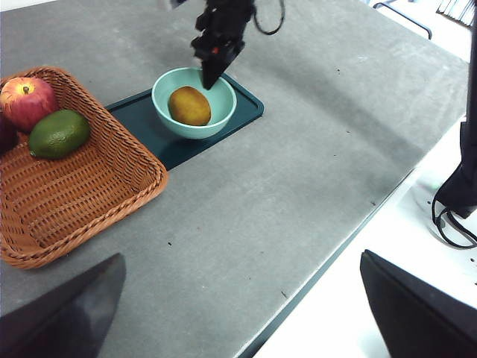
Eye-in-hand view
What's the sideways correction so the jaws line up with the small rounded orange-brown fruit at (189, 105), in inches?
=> left 3.4 inches
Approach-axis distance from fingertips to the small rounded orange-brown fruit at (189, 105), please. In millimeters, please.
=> 428 millimeters
